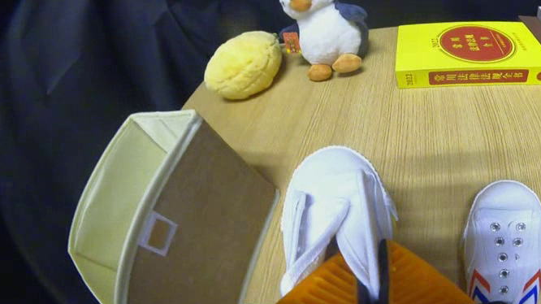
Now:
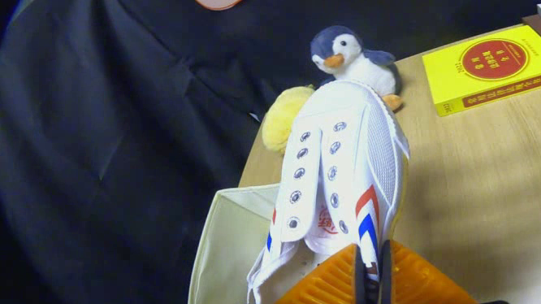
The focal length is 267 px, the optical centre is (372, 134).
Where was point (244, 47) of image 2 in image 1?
out of view
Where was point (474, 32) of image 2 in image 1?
[462, 16]
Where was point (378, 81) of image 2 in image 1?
[342, 35]
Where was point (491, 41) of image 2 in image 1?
[477, 27]
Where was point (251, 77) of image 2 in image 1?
[221, 23]
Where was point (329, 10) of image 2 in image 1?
out of view
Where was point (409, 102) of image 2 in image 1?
[370, 68]
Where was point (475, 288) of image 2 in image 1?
hidden
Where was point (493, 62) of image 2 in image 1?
[474, 45]
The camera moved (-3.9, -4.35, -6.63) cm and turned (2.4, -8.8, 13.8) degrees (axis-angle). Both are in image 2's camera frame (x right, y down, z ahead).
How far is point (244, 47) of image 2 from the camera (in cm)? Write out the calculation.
In image 1: out of view, so can't triangulate
Estimated depth ≈ 78.4 cm
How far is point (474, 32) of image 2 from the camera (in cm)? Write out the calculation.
In image 1: (462, 16)
Lens distortion: too large to triangulate
Estimated depth ≈ 62.5 cm
